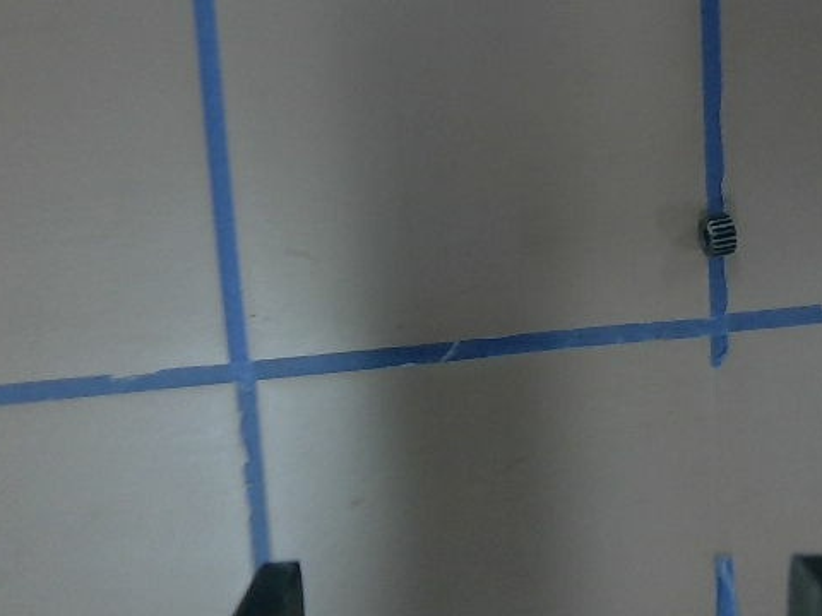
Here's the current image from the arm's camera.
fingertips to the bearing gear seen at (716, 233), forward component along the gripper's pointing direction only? 0.247 m.
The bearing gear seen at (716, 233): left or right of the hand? Right.
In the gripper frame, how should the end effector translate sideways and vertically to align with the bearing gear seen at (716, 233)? Right 0.105 m, then up 0.059 m.
